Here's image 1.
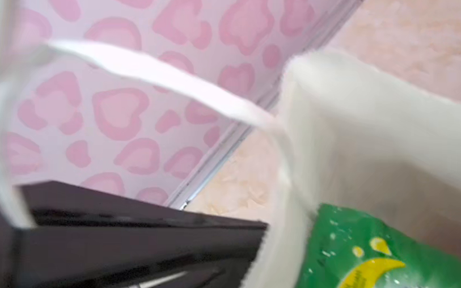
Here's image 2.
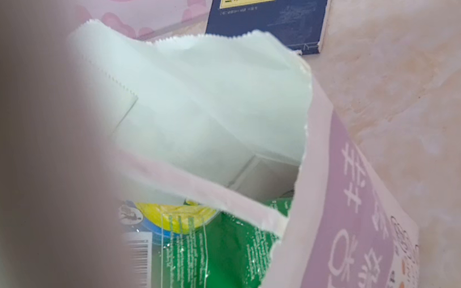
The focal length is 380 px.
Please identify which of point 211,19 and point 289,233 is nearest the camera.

Point 289,233.

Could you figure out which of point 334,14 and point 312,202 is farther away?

Point 334,14.

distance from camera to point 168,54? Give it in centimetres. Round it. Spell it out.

Seventeen centimetres.

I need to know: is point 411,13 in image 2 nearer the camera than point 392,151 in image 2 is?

No.

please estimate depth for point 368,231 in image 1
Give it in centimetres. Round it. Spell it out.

Thirteen centimetres.

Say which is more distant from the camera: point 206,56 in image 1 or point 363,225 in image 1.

Point 206,56 in image 1.

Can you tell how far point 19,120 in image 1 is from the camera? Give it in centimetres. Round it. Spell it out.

Forty-seven centimetres.

